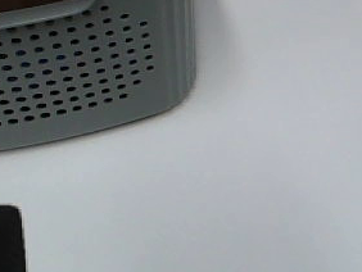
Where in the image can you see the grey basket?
(40,65)

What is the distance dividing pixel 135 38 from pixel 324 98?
0.155m

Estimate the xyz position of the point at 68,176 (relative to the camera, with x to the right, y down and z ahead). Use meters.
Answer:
(-0.075, 0.027, 0.429)

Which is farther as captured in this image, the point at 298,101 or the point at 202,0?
the point at 202,0

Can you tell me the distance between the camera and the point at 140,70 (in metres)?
0.400

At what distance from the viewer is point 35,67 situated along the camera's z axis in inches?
14.61

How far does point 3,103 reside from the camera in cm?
39.5

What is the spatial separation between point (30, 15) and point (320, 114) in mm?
214

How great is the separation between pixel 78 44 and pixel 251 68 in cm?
15.7

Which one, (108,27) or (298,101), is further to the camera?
(298,101)

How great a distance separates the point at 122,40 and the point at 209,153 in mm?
106

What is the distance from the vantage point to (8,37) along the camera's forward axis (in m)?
0.347

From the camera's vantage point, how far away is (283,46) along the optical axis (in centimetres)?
48.5

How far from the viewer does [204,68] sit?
0.478 metres

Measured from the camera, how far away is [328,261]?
1.247ft

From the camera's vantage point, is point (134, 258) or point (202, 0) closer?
point (134, 258)

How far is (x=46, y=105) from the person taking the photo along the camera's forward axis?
40.3cm

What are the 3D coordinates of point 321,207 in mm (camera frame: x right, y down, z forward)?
(89, 45, 401)
